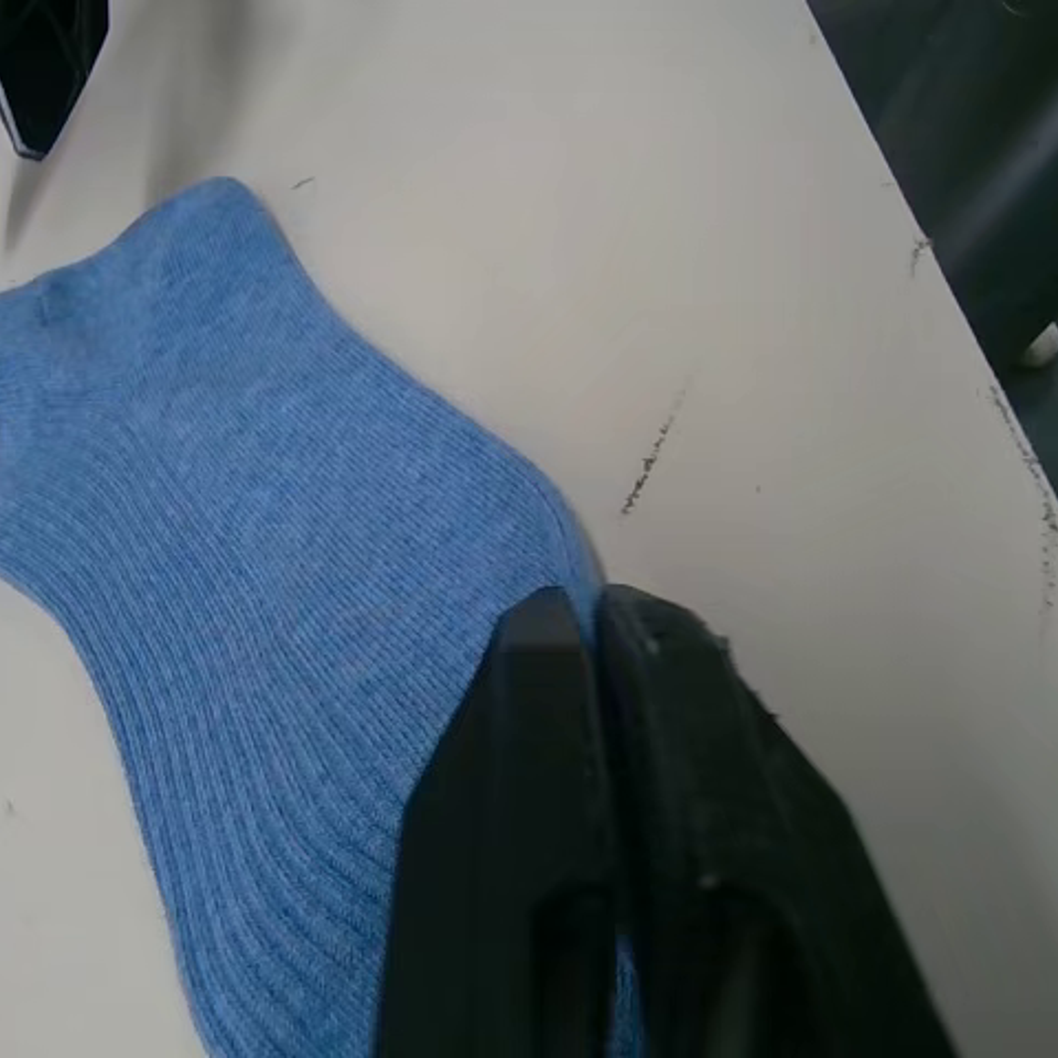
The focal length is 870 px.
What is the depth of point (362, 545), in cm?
12.1
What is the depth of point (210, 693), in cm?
12.1
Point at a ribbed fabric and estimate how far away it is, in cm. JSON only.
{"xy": [276, 545], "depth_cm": 12.8}
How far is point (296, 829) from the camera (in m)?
0.102
